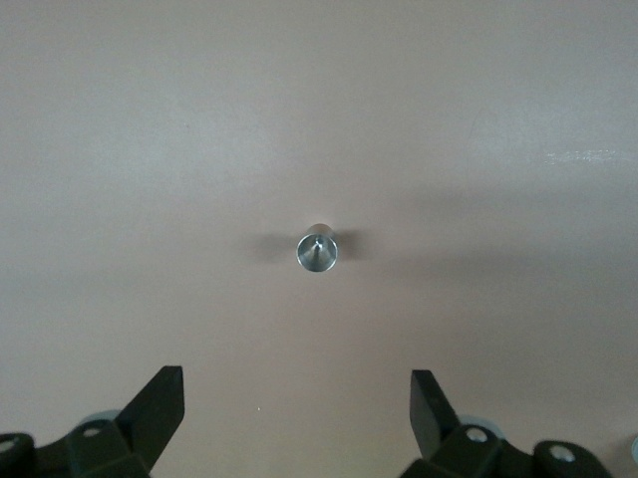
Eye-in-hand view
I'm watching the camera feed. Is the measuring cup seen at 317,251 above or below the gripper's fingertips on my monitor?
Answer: above
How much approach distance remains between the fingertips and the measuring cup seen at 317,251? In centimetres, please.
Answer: ~31.2 centimetres
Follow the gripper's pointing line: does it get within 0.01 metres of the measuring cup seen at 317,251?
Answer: no
